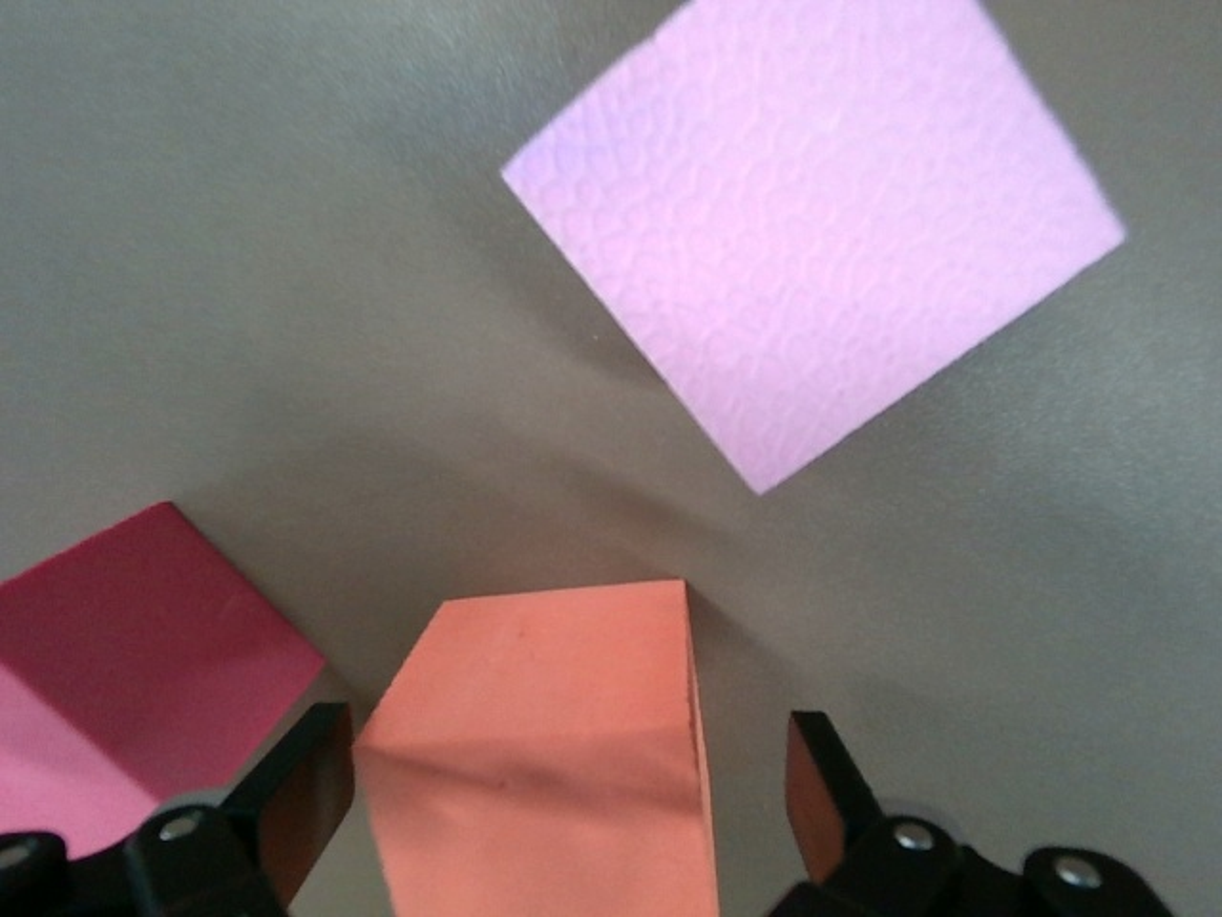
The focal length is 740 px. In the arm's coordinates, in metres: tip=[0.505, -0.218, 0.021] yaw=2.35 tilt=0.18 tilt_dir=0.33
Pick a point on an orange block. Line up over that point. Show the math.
Orange block: at (543, 746)
Spot straight below the gripper: (570, 746)
Gap right in the picture ≈ 0.000 m
Gap up in the picture ≈ 0.021 m
Picture right, in the arm's axes = (cos(yaw), sin(yaw)) = (cos(2.35), sin(2.35)) = (-0.703, 0.711)
Picture up, in the arm's axes = (-sin(yaw), cos(yaw)) = (-0.711, -0.703)
Move = gap right × picture right + gap up × picture up = 0.000 × (-0.703, 0.711) + 0.021 × (-0.711, -0.703) = (-0.015, -0.015) m
Target = tip + move = (0.505, -0.218) + (-0.015, -0.015) = (0.490, -0.233) m
Length of the move = √((-0.015)² + (-0.015)²) = 0.021 m
Lined up already (within 0.02 m)? 0.021 ≥ 0.02, so no
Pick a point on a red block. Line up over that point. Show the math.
Red block: at (142, 631)
Spot straight below the gripper: (570, 746)
Gap right in the picture ≈ -0.094 m
Gap up in the picture ≈ 0.028 m
Picture right, in the arm's axes = (cos(yaw), sin(yaw)) = (cos(2.35), sin(2.35)) = (-0.703, 0.711)
Picture up, in the arm's axes = (-sin(yaw), cos(yaw)) = (-0.711, -0.703)
Move = gap right × picture right + gap up × picture up = -0.094 × (-0.703, 0.711) + 0.028 × (-0.711, -0.703) = (0.046, -0.087) m
Target = tip + move = (0.505, -0.218) + (0.046, -0.087) = (0.551, -0.305) m
Length of the move = √(0.046² + (-0.087)²) = 0.098 m
Lined up already (within 0.02 m)? 0.098 ≥ 0.02, so no
